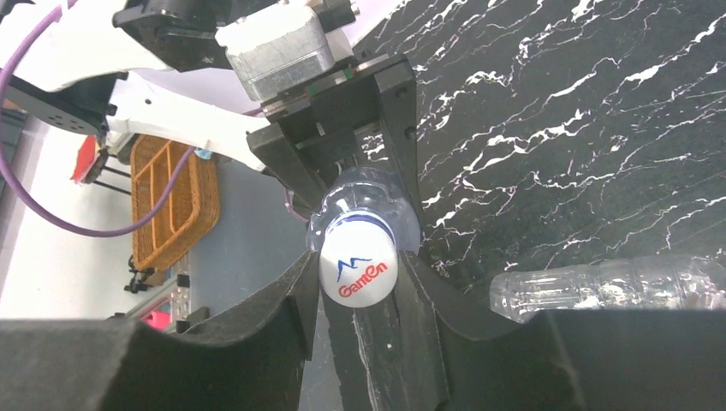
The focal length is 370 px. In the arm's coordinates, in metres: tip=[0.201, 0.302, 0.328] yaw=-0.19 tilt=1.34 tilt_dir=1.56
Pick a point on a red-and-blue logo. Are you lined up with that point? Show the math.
Red-and-blue logo: at (358, 272)
Going straight down, the gripper lands at: (358, 256)
Error right in the image ≈ 0.000 m
Error up in the image ≈ -0.007 m
Image right, in the arm's axes = (cos(yaw), sin(yaw)) = (cos(-0.19), sin(-0.19)) = (0.982, -0.189)
Image up, in the arm's axes = (-sin(yaw), cos(yaw)) = (0.189, 0.982)
Move = error right * image right + error up * image up = 0.000 * (0.982, -0.189) + (-0.007) * (0.189, 0.982) = (-0.001, -0.007) m
New position = tip + move = (0.201, 0.302) + (-0.001, -0.007) = (0.200, 0.295) m
Length of the move = sqrt((-0.001)^2 + (-0.007)^2) = 0.007 m
Lined up (within 0.02 m)? 0.007 < 0.02, so yes
